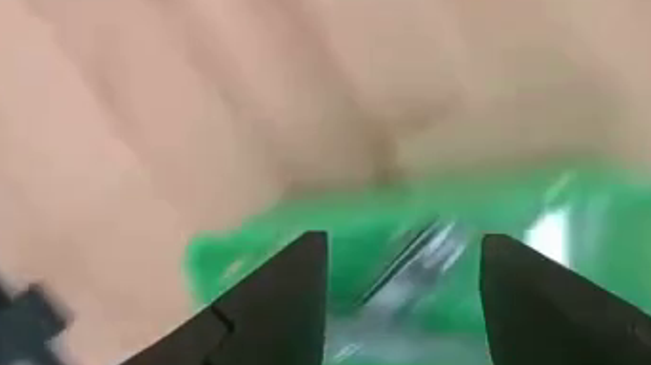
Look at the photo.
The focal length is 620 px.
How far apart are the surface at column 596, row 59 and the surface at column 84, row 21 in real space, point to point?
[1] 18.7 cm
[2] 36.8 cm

1

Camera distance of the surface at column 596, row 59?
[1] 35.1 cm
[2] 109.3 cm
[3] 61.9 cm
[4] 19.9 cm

4

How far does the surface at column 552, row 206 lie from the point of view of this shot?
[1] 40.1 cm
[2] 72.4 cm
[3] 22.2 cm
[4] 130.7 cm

3

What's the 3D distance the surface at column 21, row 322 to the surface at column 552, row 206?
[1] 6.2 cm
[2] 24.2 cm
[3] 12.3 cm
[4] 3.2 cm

2

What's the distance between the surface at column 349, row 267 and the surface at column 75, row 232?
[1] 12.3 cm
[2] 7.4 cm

1

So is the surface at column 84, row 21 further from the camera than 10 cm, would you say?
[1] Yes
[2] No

1

